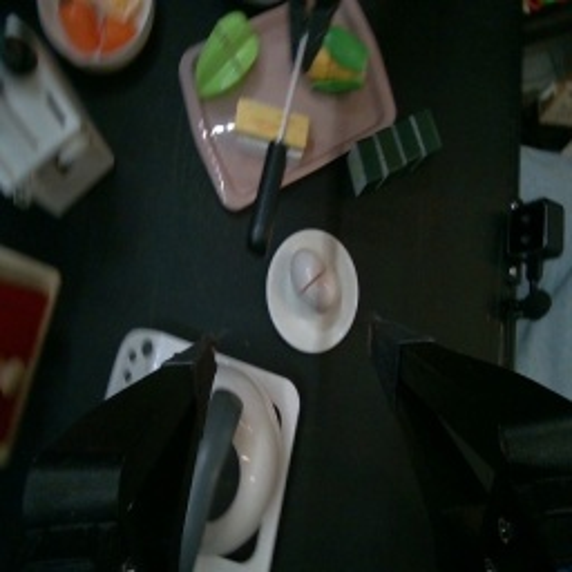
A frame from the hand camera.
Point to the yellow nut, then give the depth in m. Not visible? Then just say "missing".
missing

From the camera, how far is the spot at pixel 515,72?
It's 0.482 meters away.

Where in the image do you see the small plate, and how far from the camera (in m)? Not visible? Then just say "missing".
313,291, 0.390 meters

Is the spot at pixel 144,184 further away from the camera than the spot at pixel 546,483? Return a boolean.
True

